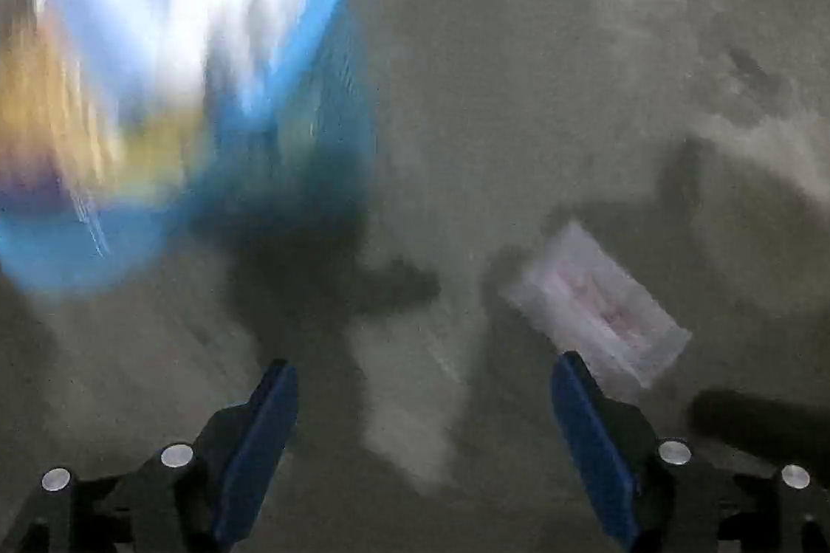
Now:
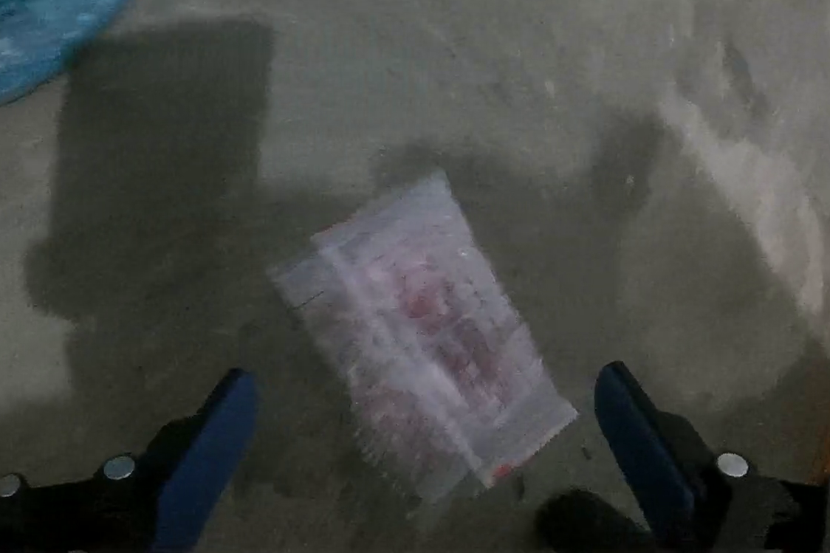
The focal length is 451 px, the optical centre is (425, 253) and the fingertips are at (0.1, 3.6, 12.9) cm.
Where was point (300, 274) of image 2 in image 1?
[519, 291]
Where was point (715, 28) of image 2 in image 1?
[717, 45]
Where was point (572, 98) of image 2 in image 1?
[633, 147]
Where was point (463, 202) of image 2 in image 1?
[591, 230]
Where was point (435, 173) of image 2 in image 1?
[571, 219]
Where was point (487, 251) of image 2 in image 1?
[611, 253]
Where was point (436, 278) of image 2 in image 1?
[588, 275]
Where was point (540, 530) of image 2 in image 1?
[695, 419]
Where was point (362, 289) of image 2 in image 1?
[552, 290]
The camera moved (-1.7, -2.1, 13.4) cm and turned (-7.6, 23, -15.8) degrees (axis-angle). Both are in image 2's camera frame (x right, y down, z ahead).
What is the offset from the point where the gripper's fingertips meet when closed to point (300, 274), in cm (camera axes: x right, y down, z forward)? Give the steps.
In image 1: (519, 291)
Lens distortion: small
Without the rotation = (519, 291) rotated by (7.6, -23, 15.8) degrees = (332, 230)
Disparity in y = 230 − 274 = -44 px
Pixels from centre = 230 − 253 = -23 px
Depth = (focal length × move down − pixels from centre × move ahead) ÷ disparity = (451 × (-2.1) − (-23) × 13.4) ÷ (-44) = (-947.1 − (-308.2)) ÷ (-44) = -638.9 ÷ (-44) = 14.5 cm
Right of the camera = (x − centre x) × depth ÷ focal length = (300 − 425) × 14.5 ÷ 451 = -4.0 cm
Down from the camera = (y − centre y) × depth ÷ focal length = (274 − 253) × 14.5 ÷ 451 = 0.7 cm
Offset = (right, down, depth) − fingertips = (-4.0, 0.7, 14.5) − (0.1, 3.6, 12.9) = (-4.1, -2.9, 1.6) cm
Between the fingers? no
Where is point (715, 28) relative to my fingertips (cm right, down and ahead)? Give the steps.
In image 1: (717, 45)
Lens distortion: too large to triangulate
Depth by eye ≈ 20.5 cm
Right of the camera ≈ 17.4 cm
Down from the camera ≈ -13.5 cm
Offset = (right, down, depth) − fingertips = (17.4, -13.5, 20.5) − (0.1, 3.6, 12.9) = (17.3, -17.1, 7.6) cm
Between the fingers? no
